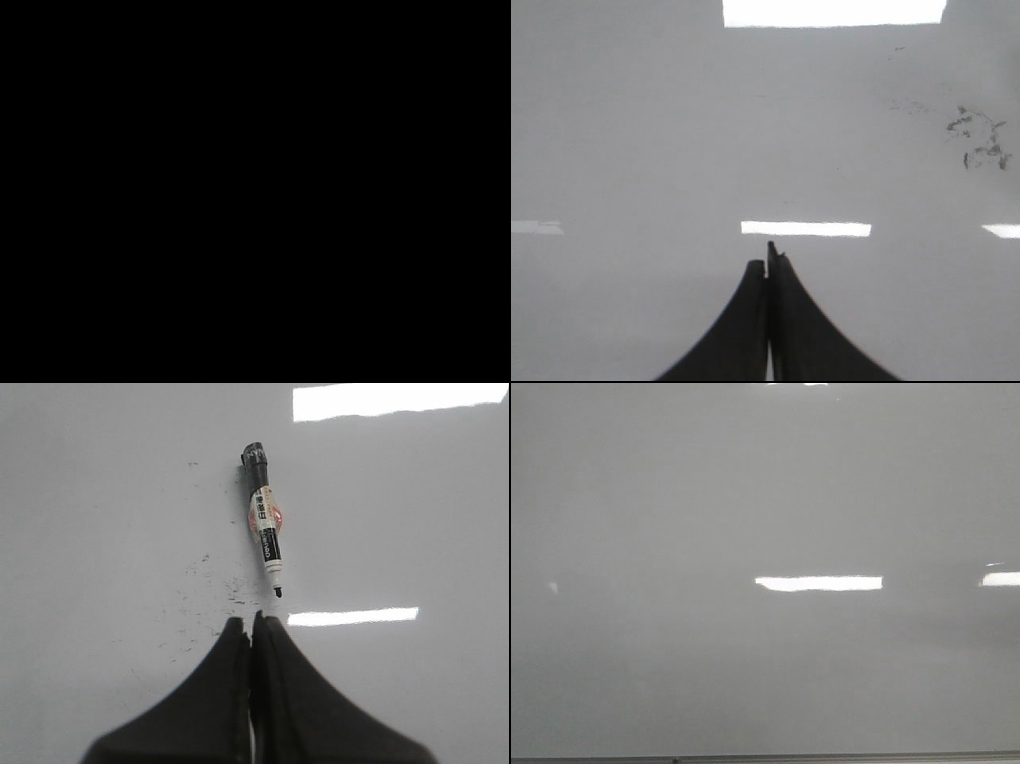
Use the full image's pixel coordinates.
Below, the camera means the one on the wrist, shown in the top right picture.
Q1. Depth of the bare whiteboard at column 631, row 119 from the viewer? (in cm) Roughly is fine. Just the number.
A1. 36

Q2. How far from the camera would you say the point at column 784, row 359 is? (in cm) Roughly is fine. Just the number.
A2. 7

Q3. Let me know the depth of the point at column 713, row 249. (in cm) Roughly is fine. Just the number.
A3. 33

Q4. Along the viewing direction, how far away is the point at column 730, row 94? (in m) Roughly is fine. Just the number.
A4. 0.36

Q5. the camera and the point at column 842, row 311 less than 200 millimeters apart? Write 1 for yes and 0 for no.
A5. 0

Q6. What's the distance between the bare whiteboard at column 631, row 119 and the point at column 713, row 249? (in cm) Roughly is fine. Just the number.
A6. 14

